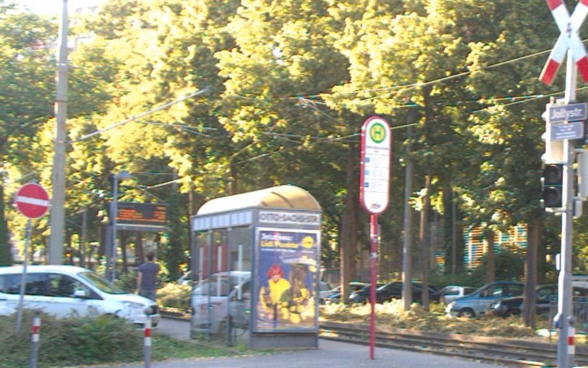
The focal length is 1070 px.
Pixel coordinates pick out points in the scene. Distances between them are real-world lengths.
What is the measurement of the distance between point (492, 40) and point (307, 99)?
9429mm

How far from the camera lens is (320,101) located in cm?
3510

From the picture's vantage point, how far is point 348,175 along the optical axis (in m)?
40.5

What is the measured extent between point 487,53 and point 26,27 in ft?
63.6

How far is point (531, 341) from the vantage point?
25.9 metres

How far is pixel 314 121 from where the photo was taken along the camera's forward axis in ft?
119

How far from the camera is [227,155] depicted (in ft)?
162

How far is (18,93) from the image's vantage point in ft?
125

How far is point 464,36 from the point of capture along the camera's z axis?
28.5m

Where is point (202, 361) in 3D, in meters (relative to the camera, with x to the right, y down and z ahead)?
(-1.55, 2.87, 18.31)

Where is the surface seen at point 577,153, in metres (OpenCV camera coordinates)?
(7.16, -0.74, 26.66)

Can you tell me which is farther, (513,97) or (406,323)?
(406,323)

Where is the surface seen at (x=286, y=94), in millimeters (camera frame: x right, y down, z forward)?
(-256, -2903, 37247)

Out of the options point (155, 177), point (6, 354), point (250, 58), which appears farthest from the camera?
point (155, 177)

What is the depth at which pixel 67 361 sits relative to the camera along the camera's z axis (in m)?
17.7

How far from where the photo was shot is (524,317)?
30.1m

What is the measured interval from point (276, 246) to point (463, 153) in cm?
1452

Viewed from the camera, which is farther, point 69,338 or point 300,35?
point 300,35

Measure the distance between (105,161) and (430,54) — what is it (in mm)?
41229

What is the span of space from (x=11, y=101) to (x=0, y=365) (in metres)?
23.1

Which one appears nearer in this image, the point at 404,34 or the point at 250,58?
the point at 404,34

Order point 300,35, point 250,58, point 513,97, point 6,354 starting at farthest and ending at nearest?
point 250,58 > point 300,35 > point 513,97 > point 6,354

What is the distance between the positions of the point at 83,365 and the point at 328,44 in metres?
21.6
